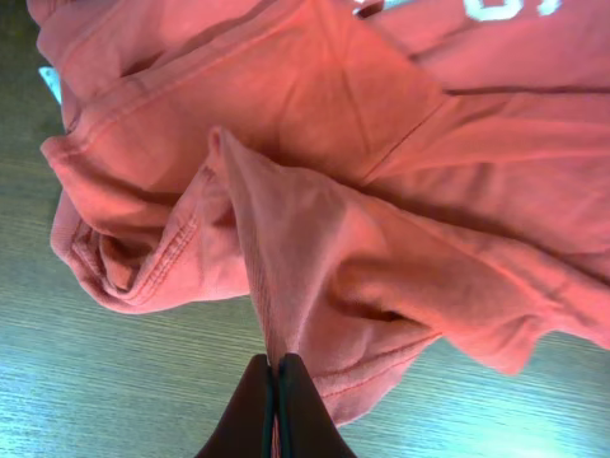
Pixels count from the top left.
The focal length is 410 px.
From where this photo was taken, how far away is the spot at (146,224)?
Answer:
228 mm
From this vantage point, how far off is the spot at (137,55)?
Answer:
227 mm
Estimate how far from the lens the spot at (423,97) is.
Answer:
242 mm
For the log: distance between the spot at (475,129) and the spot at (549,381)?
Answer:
161 mm
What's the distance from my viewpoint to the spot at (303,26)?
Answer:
231 mm
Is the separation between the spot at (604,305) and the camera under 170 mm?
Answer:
no
